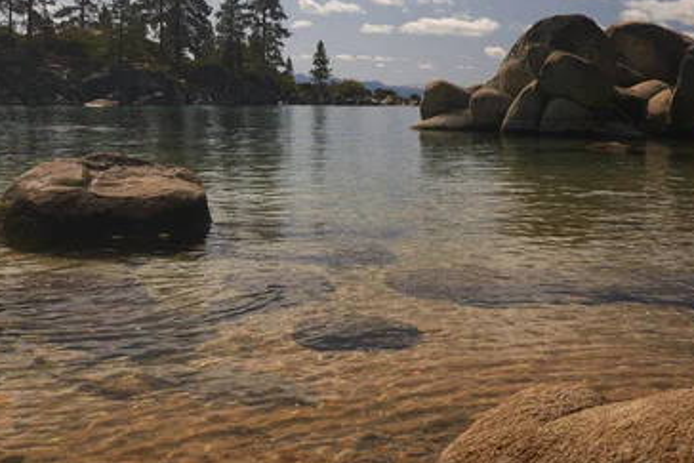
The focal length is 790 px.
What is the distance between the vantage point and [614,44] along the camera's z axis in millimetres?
48872

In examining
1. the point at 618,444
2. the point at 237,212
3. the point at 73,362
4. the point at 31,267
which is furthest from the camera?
the point at 237,212

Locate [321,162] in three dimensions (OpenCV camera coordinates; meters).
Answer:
(-0.88, -2.33, 26.49)

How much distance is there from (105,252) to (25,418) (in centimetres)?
586

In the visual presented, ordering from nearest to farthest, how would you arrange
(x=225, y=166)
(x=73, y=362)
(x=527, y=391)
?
(x=527, y=391) < (x=73, y=362) < (x=225, y=166)

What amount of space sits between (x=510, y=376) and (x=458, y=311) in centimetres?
196

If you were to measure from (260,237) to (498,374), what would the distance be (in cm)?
679

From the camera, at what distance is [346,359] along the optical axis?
698 centimetres

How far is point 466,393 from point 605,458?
2478 millimetres

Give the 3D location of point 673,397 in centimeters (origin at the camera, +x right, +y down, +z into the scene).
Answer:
(161, 82, 397)

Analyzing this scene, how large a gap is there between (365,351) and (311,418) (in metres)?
1.59

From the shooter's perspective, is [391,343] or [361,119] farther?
[361,119]

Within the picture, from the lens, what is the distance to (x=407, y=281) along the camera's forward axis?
999cm

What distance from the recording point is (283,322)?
8.07 m

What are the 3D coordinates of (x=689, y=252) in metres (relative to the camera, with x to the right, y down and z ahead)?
(5.22, 0.31, 12.22)

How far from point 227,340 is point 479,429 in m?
3.46

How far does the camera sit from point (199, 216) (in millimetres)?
12808

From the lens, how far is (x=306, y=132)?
45.1 m

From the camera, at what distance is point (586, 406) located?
14.7ft

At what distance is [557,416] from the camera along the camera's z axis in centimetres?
436

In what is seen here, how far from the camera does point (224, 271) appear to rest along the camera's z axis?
404 inches

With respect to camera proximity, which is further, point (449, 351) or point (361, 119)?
point (361, 119)

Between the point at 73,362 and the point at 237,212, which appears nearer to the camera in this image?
the point at 73,362
